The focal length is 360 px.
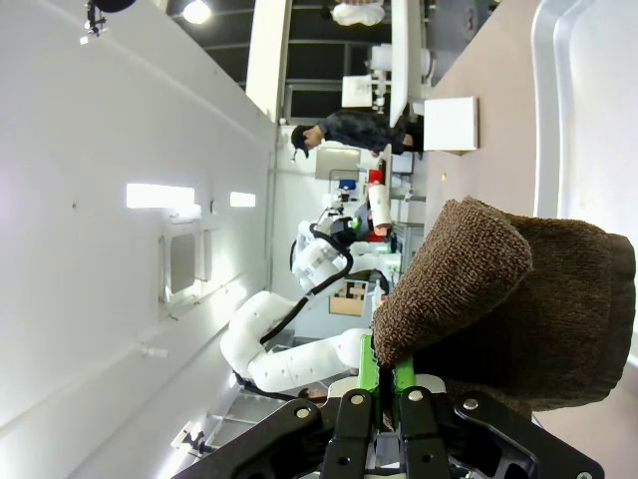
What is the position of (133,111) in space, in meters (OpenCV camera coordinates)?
(-1.293, -0.995, 2.262)

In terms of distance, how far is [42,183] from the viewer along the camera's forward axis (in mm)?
1493

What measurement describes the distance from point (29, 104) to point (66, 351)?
1362 mm

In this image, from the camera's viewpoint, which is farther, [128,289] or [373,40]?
[373,40]

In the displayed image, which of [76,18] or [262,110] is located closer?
[76,18]

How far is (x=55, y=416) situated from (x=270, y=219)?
192.41 inches

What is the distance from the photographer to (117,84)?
2019 mm

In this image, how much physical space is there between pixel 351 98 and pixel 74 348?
4.667 meters

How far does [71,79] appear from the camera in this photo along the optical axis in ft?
5.172

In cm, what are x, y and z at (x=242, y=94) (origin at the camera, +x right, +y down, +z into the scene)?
(-95.8, -210.7, 456.3)

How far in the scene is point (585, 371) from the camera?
4.67 inches

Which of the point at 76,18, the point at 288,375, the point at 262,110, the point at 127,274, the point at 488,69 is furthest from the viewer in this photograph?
the point at 262,110

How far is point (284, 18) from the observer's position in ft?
17.699

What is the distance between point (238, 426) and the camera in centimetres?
386.9

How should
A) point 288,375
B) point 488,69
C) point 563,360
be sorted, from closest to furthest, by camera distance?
point 563,360
point 488,69
point 288,375

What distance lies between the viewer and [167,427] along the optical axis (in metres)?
2.801

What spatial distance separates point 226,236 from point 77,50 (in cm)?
296.3

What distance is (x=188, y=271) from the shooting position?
11.097ft

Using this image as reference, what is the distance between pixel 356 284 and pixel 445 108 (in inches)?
104.65

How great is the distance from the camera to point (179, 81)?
2887 millimetres

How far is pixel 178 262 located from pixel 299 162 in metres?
3.457

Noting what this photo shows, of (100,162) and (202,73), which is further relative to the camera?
(202,73)

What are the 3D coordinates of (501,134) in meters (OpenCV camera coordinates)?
(0.303, -0.186, 0.512)
